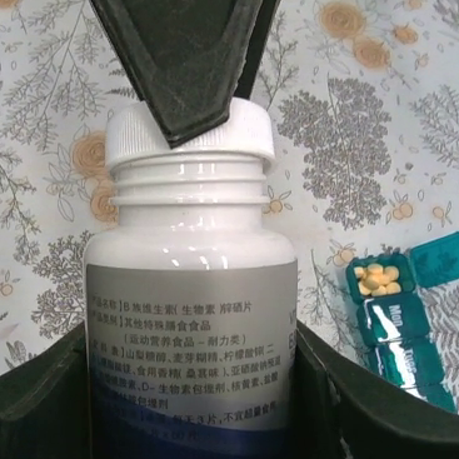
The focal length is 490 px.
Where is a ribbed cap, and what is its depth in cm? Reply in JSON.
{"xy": [135, 138], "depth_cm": 9.9}
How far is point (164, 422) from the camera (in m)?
0.098
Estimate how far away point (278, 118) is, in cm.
37.8
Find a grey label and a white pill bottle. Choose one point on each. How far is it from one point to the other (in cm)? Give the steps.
Grey label: pixel (193, 345), depth ≈ 9.5 cm
White pill bottle: pixel (193, 283), depth ≈ 9.4 cm
Difference in the image plane ≈ 1.2 cm
Depth difference = 9.5 - 9.4 = 0.1 cm
Straight-line distance = √(difference in the image plane² + depth difference²) = √(1.2² + 0.1²) = 1.2 cm
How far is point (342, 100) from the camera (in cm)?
38.5
